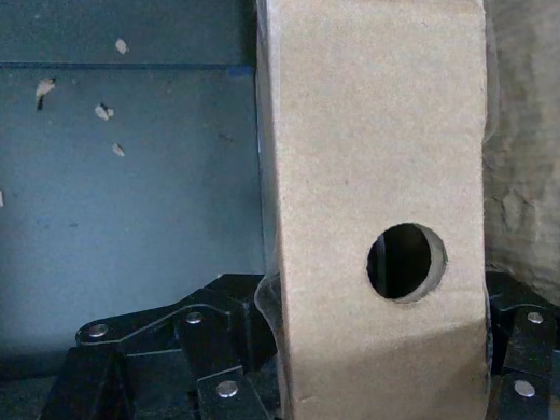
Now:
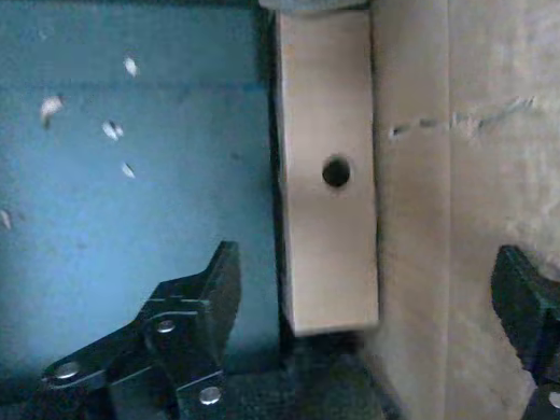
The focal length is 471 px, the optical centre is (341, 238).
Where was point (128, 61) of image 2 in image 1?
[119, 42]
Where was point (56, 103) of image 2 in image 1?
[49, 85]
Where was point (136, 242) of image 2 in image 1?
[127, 221]
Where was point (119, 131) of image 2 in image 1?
[110, 113]
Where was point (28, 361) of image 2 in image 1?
[20, 339]
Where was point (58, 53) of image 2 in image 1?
[52, 35]
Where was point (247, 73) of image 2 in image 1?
[232, 55]
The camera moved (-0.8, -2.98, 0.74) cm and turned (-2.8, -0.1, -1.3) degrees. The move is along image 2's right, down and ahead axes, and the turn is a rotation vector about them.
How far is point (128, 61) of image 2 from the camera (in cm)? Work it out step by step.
Match in image 1: (119, 42)
Lens distortion: small
With the camera's turn undone = (119, 42) rotated by (2.8, 0.1, 1.3) degrees = (120, 9)
Shift in y = 9 - 61 = -52 px
Pixels from centre = 9 - 238 = -229 px
Depth = (focal length * move down - pixels from centre * move ahead) / shift = (471 * (-2.98) - (-229) * 0.74) / (-52) = (-1403.58 - (-169.46)) / (-52) = -1234.12 / (-52) = 23.7 cm
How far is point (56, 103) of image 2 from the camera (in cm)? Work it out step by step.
Match in image 1: (49, 85)
Lens distortion: small
With the camera's turn undone = (49, 85) rotated by (2.8, 0.1, 1.3) degrees = (49, 53)
Shift in y = 53 - 103 = -50 px
Pixels from centre = 53 - 238 = -185 px
Depth = (focal length * move down - pixels from centre * move ahead) / shift = (471 * (-2.98) - (-185) * 0.74) / (-50) = (-1403.58 - (-136.9)) / (-50) = -1266.68 / (-50) = 25.3 cm
